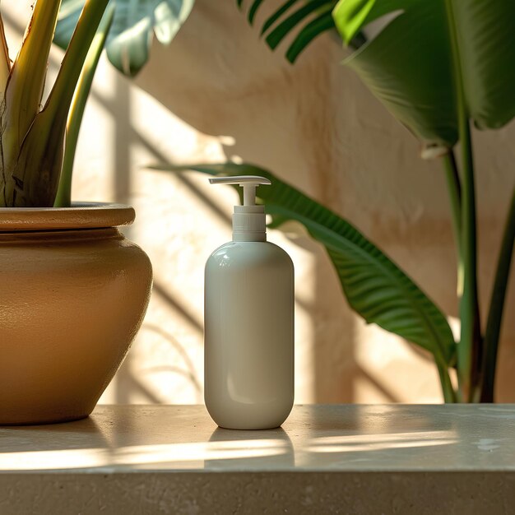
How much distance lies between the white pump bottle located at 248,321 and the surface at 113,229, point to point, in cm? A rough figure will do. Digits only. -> 13
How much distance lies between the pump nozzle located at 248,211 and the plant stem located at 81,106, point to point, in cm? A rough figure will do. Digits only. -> 21
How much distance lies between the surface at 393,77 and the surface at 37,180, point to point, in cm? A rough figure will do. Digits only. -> 65
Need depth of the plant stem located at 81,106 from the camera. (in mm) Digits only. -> 1031
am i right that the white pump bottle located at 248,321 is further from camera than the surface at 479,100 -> no
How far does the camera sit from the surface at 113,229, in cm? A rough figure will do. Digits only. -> 95
